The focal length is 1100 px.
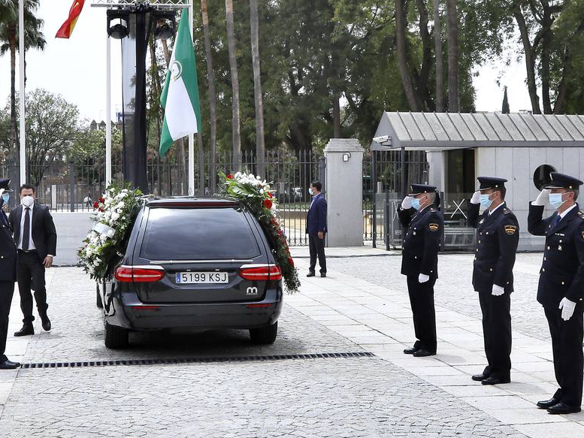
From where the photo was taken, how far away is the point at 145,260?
34.6ft

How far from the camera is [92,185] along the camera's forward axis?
24.6 m

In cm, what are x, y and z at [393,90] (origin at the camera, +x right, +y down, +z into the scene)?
(462, -584, 5024)

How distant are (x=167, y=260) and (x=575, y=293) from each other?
13.9 feet

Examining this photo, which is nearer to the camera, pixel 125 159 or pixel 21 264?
pixel 21 264

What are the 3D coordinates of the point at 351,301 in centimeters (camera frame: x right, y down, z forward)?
(86, 120, 1594)

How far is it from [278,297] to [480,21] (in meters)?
38.7

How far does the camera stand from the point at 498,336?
914 centimetres

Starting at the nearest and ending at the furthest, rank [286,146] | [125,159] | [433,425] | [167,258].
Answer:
[433,425]
[167,258]
[125,159]
[286,146]

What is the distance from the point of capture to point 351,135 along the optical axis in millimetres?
55559

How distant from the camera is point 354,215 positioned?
28.4 metres

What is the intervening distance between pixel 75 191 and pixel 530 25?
28.9 meters

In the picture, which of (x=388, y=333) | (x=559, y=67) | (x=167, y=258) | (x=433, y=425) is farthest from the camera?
(x=559, y=67)

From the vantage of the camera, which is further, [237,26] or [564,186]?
[237,26]

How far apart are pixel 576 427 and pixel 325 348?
4268 millimetres

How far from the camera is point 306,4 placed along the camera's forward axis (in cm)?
5023

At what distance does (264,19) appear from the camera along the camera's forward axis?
51.6 meters

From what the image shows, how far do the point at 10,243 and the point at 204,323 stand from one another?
6.49 feet

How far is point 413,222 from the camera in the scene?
11065 millimetres

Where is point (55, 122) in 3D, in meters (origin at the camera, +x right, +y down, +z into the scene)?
(-16.16, -6.56, 76.90)

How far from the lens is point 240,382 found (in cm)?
937

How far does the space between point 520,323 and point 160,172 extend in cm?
1319
